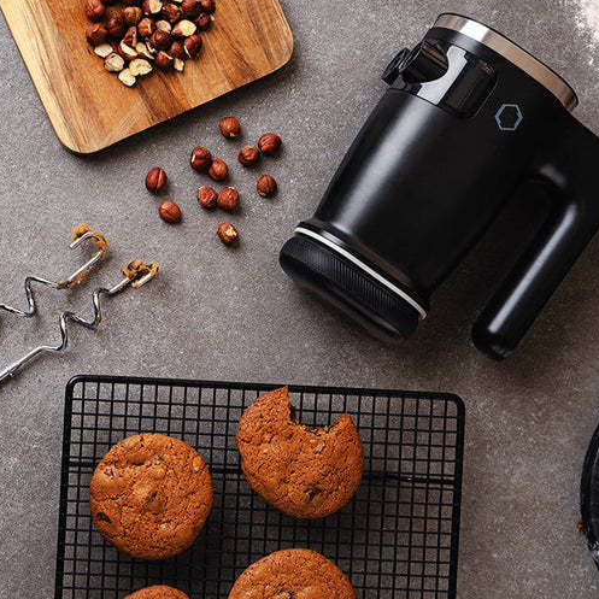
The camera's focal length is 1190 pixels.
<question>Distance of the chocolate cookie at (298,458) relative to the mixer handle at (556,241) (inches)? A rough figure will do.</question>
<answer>8 inches.</answer>
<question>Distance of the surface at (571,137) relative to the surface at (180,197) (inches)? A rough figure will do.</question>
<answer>10 inches.</answer>
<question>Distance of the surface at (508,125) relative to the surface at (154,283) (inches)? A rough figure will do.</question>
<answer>10 inches.</answer>
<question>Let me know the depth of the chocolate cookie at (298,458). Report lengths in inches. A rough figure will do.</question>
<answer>29 inches.</answer>
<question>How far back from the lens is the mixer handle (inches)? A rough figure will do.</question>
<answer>29 inches.</answer>
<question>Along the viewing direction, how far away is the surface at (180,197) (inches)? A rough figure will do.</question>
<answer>32 inches.</answer>
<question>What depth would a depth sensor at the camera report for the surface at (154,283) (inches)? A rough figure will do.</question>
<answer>32 inches.</answer>
